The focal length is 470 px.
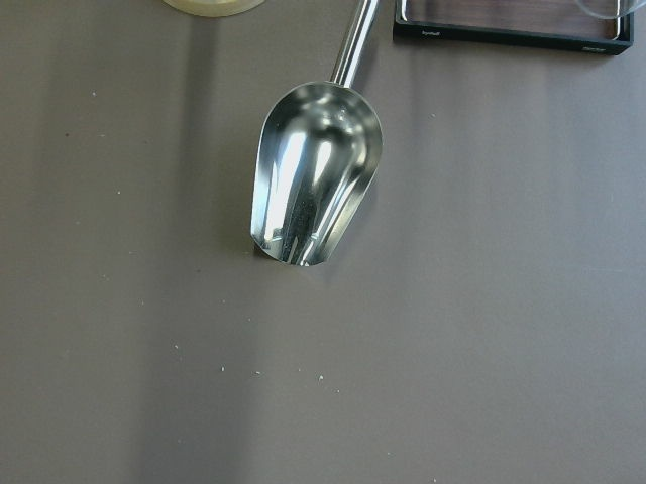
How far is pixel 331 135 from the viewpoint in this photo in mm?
388

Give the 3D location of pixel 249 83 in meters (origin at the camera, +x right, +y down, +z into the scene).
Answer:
(-0.066, -0.140, 0.414)

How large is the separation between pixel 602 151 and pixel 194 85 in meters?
0.365

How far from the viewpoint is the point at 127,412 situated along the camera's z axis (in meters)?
0.377

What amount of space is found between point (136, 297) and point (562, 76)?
0.420m

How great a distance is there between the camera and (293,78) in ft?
1.362

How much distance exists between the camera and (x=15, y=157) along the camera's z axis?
40.1 cm

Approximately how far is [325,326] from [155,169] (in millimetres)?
198

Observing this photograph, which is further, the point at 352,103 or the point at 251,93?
the point at 251,93

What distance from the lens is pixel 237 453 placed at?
1.229ft

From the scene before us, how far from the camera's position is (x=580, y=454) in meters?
0.379

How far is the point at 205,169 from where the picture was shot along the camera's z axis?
1.322 feet

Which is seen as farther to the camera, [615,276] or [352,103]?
[615,276]

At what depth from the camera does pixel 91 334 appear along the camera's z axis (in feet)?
1.260

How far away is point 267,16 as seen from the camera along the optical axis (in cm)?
42.2

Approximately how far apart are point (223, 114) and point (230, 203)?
3.14 inches

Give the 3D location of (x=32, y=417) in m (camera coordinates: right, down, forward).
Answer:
(-0.235, 0.143, 0.375)

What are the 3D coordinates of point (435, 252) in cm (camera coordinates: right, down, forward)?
(9.5, 1.0, 39.7)

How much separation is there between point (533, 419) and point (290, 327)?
8.40 inches

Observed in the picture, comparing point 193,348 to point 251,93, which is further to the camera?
point 251,93

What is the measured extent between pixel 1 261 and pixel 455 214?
0.386 metres
